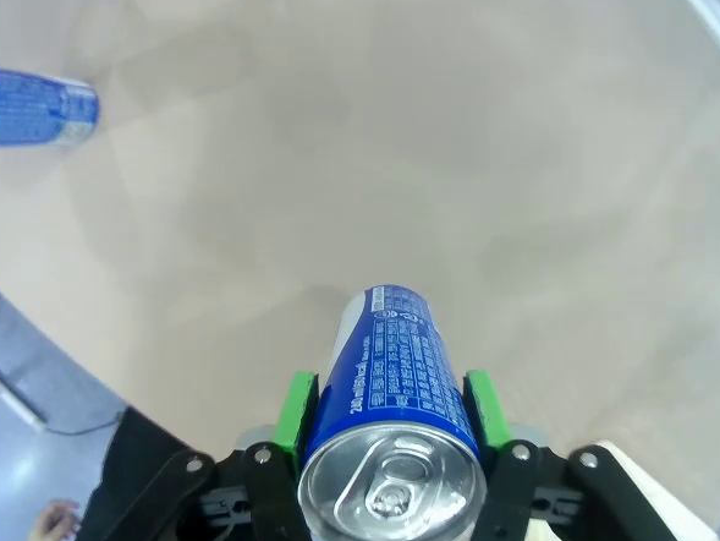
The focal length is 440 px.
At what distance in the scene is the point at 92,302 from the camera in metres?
0.328

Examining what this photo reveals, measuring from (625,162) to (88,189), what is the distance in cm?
42.4

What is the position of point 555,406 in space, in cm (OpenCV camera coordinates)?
(17.2, 11.9, 35.1)

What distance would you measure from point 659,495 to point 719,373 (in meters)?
0.151

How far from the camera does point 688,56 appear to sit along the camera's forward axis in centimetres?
27.1

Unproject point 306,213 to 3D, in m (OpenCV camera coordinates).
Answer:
(-0.038, -0.040, 0.310)

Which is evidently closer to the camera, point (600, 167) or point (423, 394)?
point (423, 394)

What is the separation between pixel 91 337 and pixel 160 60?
0.782 feet

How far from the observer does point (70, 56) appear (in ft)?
0.905

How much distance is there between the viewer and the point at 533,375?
343 millimetres

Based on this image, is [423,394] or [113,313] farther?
[113,313]

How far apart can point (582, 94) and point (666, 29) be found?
11.5 centimetres

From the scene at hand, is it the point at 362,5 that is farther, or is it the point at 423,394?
the point at 362,5

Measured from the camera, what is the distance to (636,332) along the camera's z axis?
33.3 cm

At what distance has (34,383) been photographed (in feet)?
4.329

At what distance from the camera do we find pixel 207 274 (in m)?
0.321

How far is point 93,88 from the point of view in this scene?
0.284m

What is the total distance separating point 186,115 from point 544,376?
1.143 feet

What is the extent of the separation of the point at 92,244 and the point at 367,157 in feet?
0.755

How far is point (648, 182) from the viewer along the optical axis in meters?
0.300

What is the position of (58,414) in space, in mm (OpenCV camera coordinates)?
(-1145, 548, 1349)
